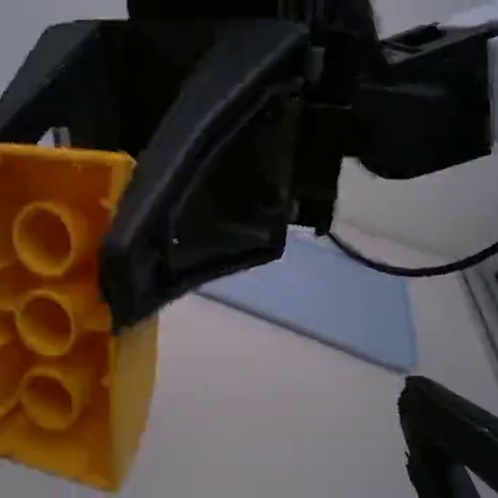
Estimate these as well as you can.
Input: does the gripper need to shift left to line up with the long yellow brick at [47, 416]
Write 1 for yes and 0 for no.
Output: 1
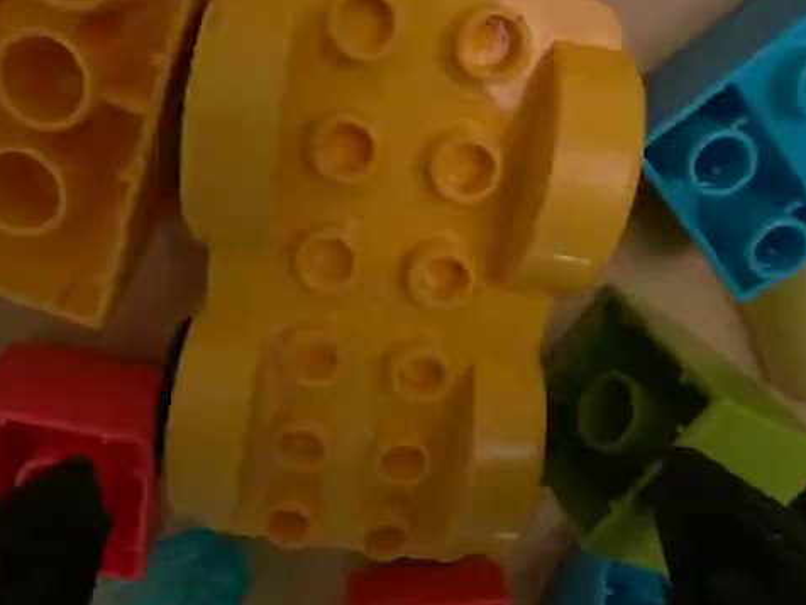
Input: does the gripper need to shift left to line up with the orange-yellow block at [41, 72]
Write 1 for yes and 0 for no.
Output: 1
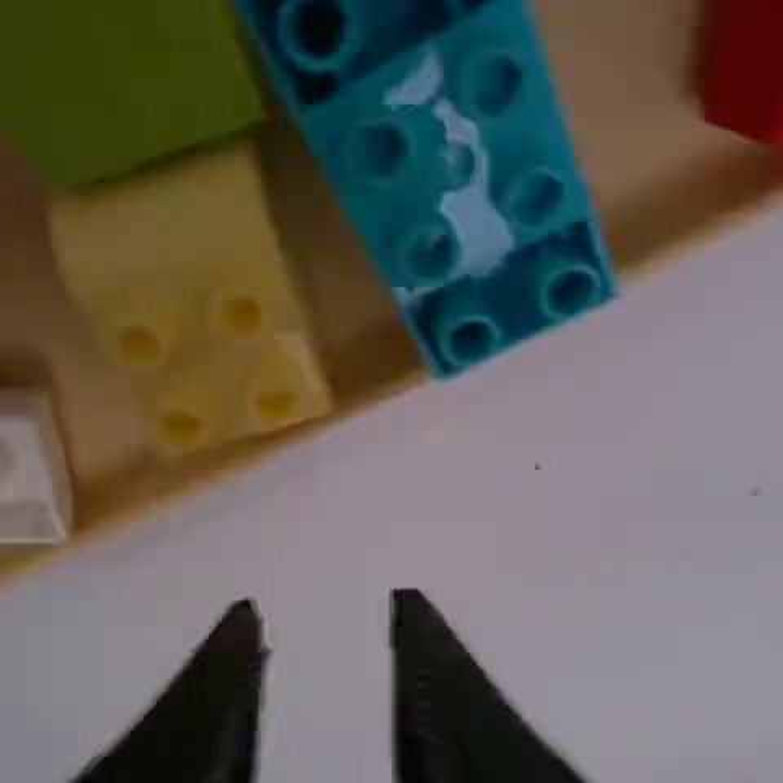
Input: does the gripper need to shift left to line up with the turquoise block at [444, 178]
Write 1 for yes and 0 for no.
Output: 0
